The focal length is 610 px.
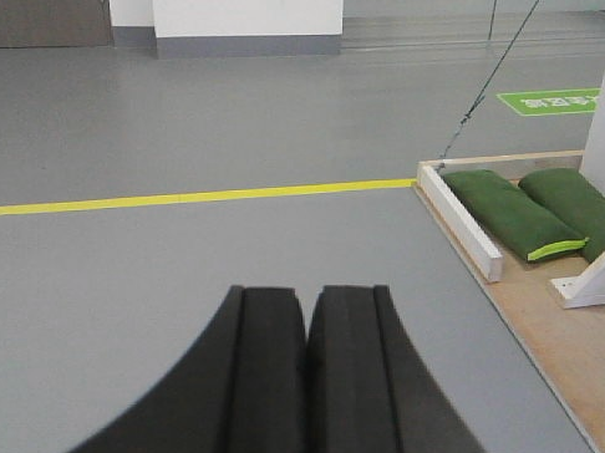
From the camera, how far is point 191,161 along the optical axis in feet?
6.869

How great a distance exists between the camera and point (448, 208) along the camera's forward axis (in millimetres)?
1716

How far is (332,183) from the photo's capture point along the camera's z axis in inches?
77.75

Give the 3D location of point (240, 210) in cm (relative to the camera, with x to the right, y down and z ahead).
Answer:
(-18.3, -4.6, 182.5)

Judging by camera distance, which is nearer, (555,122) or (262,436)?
(262,436)

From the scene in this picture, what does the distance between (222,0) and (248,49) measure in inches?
10.61

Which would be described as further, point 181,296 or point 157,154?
point 157,154

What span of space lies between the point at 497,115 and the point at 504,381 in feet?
4.906

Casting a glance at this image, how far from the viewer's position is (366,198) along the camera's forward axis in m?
1.890

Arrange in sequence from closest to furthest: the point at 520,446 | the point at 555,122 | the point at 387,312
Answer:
the point at 387,312 < the point at 520,446 < the point at 555,122

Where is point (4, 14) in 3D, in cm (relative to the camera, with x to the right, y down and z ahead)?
(-148.5, -105.9, 303.2)

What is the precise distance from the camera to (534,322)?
4.625 ft

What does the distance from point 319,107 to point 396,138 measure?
1.356 ft

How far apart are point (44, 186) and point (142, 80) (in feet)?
3.216

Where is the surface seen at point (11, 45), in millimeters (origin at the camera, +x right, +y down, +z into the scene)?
(-1484, -926, 3120)

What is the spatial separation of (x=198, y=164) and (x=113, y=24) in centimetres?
148.2

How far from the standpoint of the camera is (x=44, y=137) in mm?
2241

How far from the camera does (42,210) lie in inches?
71.48

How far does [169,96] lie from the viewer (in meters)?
2.594

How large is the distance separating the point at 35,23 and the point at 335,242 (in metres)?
2.267

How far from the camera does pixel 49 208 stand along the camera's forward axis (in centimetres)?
182.9

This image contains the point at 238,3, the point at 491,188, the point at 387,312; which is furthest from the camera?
the point at 238,3

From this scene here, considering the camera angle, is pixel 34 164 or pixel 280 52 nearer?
pixel 34 164
